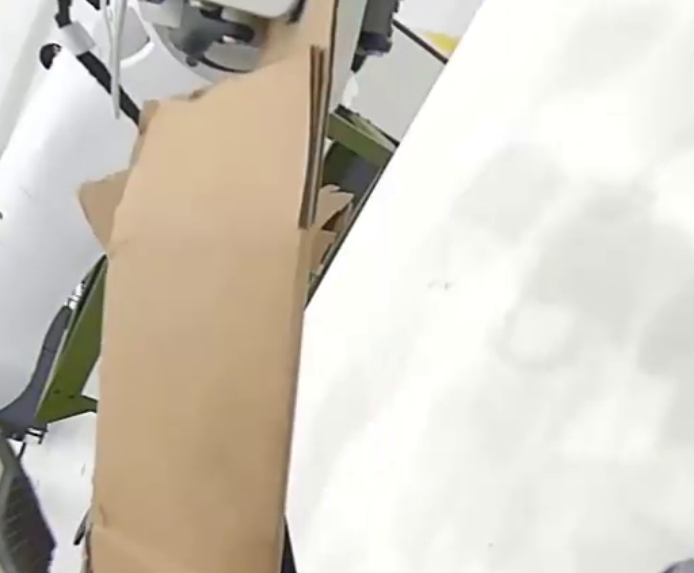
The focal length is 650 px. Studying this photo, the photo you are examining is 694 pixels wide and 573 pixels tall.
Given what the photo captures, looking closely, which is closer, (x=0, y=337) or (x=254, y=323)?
(x=254, y=323)

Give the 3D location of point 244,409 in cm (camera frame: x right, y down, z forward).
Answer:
(-2.4, 2.7, 14.2)

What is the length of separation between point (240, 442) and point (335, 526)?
1.210 ft

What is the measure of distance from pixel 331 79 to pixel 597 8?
1.231ft

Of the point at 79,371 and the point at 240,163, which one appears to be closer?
the point at 240,163

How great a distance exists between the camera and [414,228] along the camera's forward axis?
22.03 inches

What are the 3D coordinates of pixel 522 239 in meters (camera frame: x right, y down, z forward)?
(0.109, -0.032, 0.419)

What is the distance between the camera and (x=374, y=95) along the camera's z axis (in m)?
1.76

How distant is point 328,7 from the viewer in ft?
0.49

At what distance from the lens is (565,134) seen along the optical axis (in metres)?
0.42

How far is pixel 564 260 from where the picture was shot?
1.230ft

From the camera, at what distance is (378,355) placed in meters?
0.53

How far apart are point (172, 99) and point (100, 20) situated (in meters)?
0.12

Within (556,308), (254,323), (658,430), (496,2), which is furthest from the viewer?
(496,2)

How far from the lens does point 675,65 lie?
1.178 ft

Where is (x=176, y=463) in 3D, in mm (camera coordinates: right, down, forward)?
(-43, 43, 155)

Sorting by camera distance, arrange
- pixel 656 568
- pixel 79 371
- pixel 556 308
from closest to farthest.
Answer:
pixel 656 568 → pixel 556 308 → pixel 79 371

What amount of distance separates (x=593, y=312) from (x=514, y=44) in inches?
11.13

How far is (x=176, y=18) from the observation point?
8.08 inches

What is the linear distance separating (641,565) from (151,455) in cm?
20.5

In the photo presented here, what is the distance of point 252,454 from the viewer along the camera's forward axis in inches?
5.51

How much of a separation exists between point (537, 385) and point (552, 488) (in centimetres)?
6.2
